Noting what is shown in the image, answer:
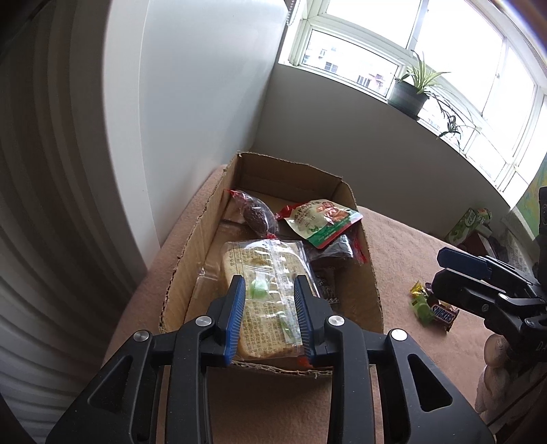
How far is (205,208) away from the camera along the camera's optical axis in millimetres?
192

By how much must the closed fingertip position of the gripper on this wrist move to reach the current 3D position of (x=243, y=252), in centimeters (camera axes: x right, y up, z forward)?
(-2.3, 1.2, 5.6)

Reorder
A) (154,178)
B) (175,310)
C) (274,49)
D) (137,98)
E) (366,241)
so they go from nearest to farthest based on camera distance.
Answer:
(137,98), (175,310), (154,178), (366,241), (274,49)

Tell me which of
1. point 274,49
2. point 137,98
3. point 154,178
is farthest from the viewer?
point 274,49

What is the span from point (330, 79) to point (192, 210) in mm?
613

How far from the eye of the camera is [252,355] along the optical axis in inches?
5.31

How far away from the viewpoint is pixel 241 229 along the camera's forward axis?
0.262 m

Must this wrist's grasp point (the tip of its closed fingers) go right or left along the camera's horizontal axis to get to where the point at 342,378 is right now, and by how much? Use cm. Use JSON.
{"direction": "right", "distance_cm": 2.3}

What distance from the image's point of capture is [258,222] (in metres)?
0.226

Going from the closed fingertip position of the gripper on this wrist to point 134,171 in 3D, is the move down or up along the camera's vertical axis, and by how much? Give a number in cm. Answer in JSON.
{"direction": "up", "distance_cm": 7.8}

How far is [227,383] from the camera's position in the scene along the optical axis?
14.0 cm

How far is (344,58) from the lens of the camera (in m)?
0.984

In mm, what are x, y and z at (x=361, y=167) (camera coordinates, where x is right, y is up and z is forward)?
(354, 231, 739)

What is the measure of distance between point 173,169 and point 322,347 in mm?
222

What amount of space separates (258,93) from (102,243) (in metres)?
0.534

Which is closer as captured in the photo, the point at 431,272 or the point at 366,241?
the point at 366,241

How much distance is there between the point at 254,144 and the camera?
2.462 feet

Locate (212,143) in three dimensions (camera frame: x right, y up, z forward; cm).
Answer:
(-9.4, 13.6, 31.6)

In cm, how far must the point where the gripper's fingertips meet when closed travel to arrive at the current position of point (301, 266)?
7.4

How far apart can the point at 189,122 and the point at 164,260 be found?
0.524 feet

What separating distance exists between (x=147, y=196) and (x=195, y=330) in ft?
0.469

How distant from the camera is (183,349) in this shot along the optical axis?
0.198ft

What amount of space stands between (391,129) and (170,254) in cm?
77.9

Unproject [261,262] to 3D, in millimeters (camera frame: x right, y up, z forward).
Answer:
(-7, -31, 183)

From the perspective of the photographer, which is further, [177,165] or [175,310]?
[177,165]

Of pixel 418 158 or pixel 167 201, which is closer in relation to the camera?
pixel 167 201

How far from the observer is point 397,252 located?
0.311 m
